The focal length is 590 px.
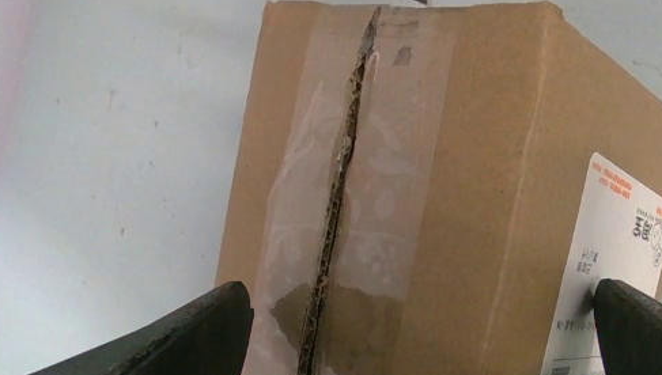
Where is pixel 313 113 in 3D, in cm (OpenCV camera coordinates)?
(-0.4, -1.9, 15.6)

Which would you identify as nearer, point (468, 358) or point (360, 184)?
point (468, 358)

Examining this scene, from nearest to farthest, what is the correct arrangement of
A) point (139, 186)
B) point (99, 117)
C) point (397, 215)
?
point (397, 215) < point (139, 186) < point (99, 117)

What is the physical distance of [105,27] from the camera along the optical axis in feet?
1.687

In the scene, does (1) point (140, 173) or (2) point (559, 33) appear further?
(1) point (140, 173)

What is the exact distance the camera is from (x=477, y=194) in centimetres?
11.9

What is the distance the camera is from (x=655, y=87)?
206 millimetres

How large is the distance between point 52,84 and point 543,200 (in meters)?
0.544

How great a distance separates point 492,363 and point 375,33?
8.1cm

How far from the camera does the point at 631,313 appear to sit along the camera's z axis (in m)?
0.112

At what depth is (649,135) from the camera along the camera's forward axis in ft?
0.490

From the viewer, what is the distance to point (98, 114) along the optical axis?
504 mm

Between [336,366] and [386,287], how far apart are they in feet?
0.079

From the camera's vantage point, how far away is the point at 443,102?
128 mm

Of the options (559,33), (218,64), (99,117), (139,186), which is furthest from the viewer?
(99,117)

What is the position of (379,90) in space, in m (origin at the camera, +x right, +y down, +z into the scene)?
(0.012, -0.023, 0.143)

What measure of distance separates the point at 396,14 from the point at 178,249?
30.3 cm

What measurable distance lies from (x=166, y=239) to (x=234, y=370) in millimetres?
291

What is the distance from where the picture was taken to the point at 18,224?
23.02 inches

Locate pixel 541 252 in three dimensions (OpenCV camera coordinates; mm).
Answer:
(45, 14, 119)

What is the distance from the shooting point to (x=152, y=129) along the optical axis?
44.5 centimetres

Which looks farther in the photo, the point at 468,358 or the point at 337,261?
the point at 337,261

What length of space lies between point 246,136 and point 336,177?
0.045m
